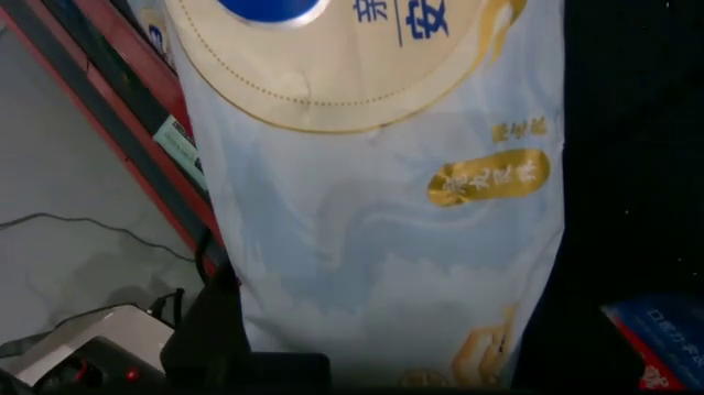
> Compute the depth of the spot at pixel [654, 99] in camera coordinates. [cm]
34.3
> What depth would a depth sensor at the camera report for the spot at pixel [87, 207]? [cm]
121.0
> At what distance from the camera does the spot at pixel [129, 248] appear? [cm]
119.5
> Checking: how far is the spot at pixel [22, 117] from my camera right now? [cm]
126.5
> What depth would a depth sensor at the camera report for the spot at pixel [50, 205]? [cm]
118.7
